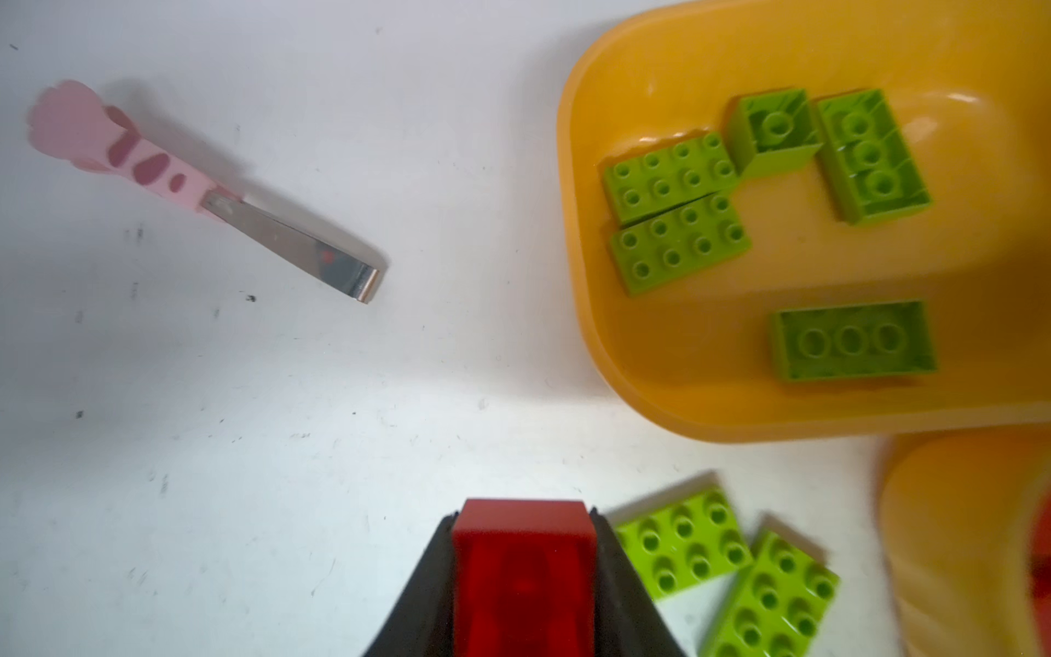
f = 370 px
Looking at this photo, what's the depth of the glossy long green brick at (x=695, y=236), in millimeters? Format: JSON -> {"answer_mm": 189}
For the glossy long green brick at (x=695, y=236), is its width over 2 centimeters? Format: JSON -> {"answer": true}
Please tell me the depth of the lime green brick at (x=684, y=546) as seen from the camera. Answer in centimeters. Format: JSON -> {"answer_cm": 16.8}
